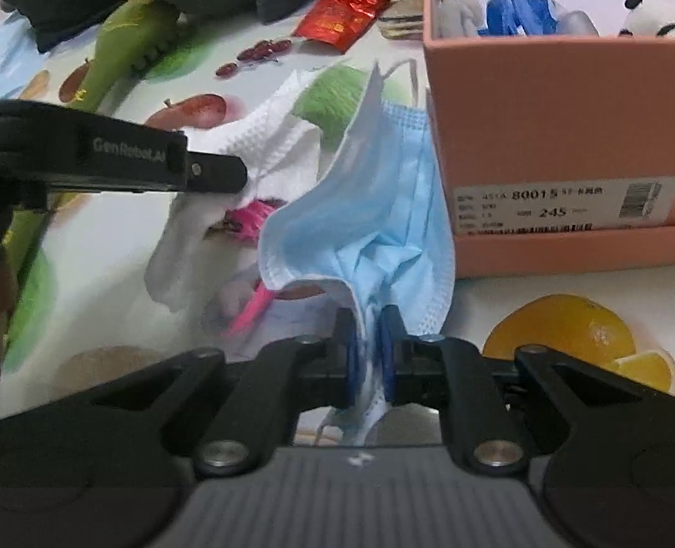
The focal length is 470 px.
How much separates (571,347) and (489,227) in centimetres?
6.2

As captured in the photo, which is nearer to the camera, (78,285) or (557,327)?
(557,327)

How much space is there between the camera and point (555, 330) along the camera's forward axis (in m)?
0.185

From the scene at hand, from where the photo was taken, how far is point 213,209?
226 mm

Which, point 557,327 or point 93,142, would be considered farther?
point 557,327

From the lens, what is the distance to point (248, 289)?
9.44 inches

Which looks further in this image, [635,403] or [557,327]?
[557,327]

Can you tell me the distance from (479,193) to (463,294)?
0.061 metres

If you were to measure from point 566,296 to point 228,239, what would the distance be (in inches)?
7.15

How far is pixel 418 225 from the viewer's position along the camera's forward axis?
16.6 centimetres

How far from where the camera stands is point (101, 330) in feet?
0.816

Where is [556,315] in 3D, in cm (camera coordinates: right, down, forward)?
(9.5, 2.0, 18.9)

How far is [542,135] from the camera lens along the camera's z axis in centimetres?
13.5

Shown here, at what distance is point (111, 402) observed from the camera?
2.88 inches

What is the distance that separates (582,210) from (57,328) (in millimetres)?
294

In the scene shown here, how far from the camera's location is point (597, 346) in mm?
173

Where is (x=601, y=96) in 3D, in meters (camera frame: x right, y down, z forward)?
(0.080, -0.052, 0.118)

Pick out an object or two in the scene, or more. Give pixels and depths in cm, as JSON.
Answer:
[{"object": "blue face mask", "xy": [375, 221], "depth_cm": 16.3}, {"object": "small panda toy", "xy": [652, 22], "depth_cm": 20.4}, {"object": "cloth", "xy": [280, 139], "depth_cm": 22.8}]
